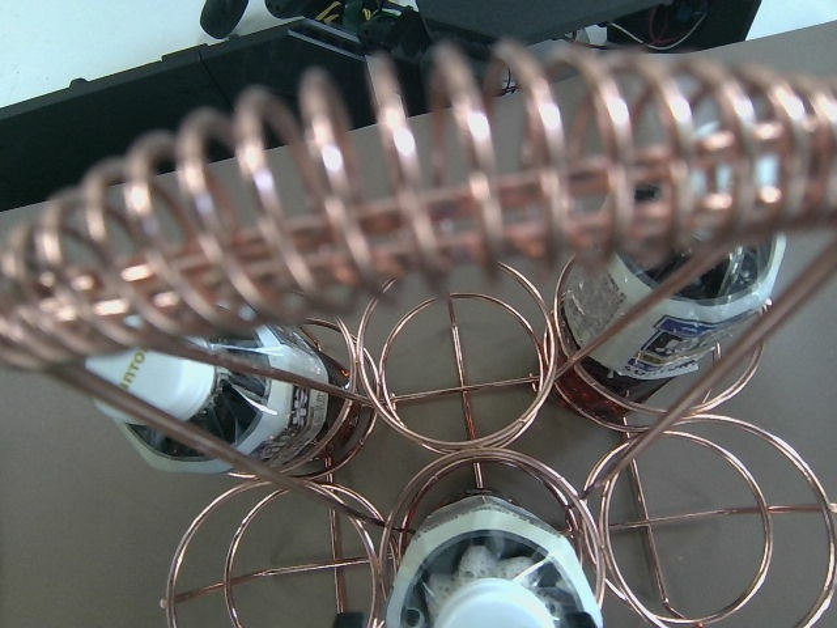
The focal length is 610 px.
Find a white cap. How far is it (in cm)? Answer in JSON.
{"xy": [489, 602], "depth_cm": 16.9}
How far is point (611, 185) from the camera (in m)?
0.112
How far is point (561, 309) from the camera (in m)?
0.290
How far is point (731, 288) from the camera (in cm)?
20.5
